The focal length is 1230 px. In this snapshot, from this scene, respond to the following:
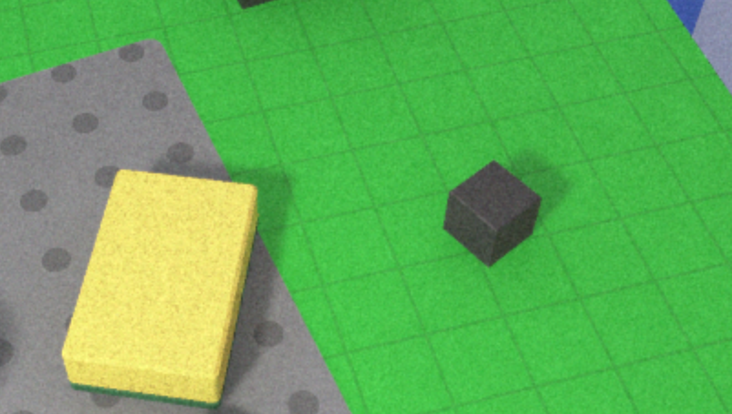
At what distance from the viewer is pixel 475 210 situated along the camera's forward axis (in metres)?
0.611

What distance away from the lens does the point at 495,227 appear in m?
0.606

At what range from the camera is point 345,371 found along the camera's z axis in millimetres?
590

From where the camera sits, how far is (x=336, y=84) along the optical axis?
70.2 cm

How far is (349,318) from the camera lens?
608mm

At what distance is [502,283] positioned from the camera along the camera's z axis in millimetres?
625

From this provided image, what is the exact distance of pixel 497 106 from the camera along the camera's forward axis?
0.697 metres
